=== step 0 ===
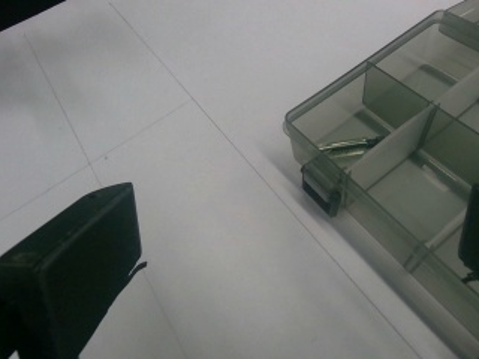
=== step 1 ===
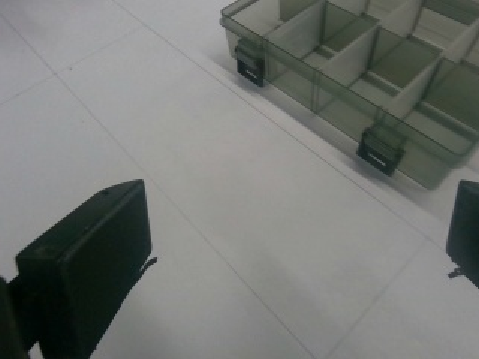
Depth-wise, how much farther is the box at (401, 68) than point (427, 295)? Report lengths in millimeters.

~58 mm

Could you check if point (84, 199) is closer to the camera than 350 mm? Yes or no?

Yes

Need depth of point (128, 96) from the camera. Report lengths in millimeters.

~272 mm

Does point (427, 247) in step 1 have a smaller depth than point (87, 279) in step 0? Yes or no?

No

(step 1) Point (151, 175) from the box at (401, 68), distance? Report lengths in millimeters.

~193 mm

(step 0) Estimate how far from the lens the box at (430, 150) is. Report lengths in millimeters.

~187 mm

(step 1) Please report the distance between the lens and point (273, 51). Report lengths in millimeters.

~221 mm

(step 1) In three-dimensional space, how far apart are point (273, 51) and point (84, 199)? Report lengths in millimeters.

~162 mm

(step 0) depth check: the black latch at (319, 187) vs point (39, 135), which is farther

Point (39, 135)

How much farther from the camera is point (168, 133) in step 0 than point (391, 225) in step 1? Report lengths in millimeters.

63 mm

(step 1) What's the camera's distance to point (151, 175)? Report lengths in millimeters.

~229 mm

